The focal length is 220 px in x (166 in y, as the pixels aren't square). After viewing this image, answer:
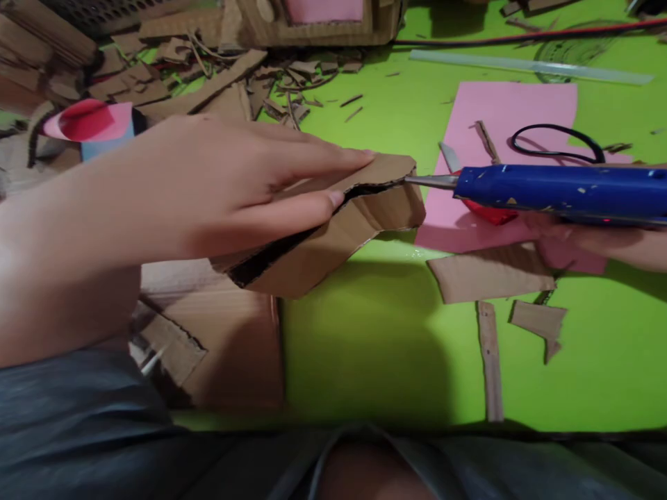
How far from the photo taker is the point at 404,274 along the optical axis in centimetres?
19.5

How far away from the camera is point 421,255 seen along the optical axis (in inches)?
7.59

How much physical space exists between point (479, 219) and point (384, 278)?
0.357 ft

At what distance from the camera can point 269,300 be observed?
21.4 centimetres

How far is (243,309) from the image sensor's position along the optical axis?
0.721 ft

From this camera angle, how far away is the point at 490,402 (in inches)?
6.68

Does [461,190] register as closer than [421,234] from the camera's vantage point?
Yes

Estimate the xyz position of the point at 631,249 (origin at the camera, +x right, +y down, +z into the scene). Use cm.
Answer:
(15.1, 0.0, 10.0)

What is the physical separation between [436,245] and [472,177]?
0.111 m

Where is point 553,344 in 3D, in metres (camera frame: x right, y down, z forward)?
(0.176, 0.100, 0.165)

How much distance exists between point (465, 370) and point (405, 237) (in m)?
0.157

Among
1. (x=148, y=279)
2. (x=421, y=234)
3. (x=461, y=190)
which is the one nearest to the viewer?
(x=461, y=190)

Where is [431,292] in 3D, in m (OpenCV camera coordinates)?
(0.088, 0.050, 0.189)

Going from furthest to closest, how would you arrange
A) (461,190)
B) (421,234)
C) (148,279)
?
1. (148,279)
2. (421,234)
3. (461,190)

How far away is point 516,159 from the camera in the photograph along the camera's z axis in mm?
181

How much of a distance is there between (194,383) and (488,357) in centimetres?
27.4

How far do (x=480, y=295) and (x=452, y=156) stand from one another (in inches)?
6.60

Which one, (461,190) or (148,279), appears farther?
(148,279)

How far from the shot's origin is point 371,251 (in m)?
0.203

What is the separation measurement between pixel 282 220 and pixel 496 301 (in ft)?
0.637

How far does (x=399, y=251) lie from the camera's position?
0.197 m

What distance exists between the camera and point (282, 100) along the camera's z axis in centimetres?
23.4
